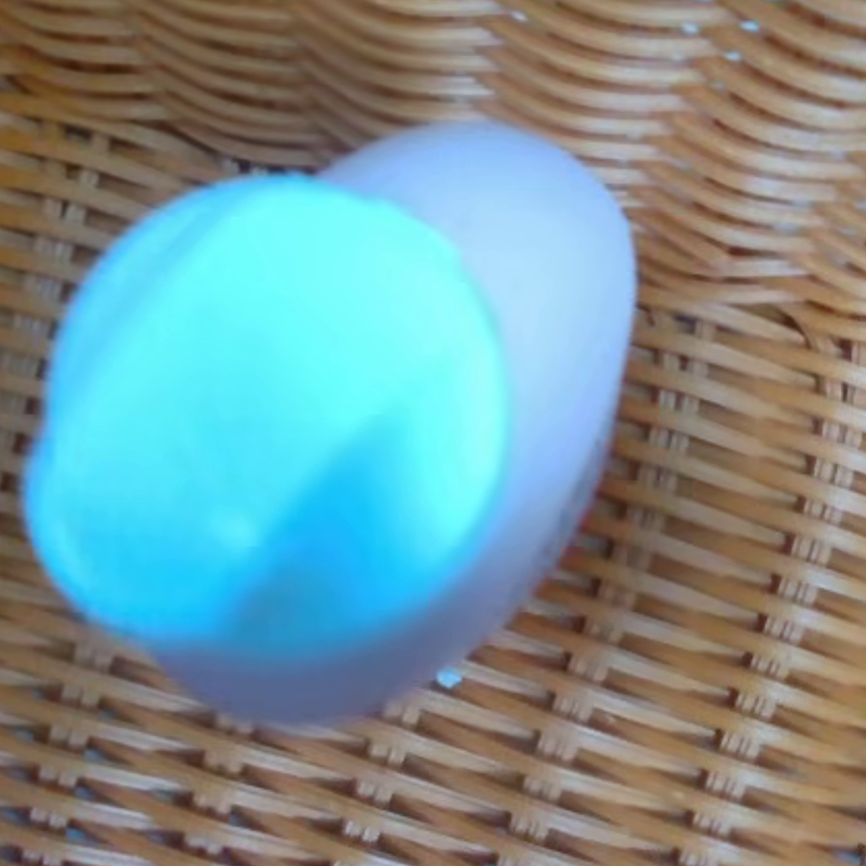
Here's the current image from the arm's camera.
Is the basket weave located on the left relative to the gripper in this image? Reply YES or NO. Answer: NO
How far does the TCP still need to travel forward to reach the level of the basket weave in centimetres? Answer: 4.3 cm
Should the arm shift up or down, in the image from its camera, to be aimed at the basket weave? Answer: up
